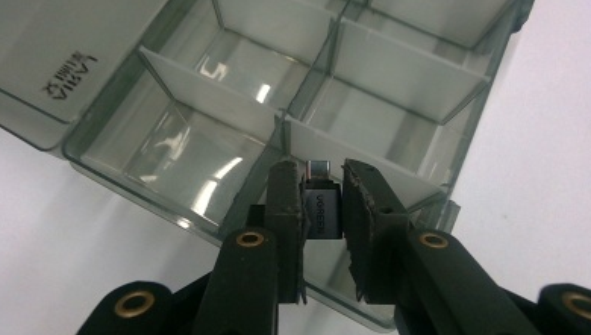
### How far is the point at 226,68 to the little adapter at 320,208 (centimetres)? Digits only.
11.0

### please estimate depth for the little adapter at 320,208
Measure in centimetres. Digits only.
9.1

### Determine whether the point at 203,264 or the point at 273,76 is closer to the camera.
point at 203,264

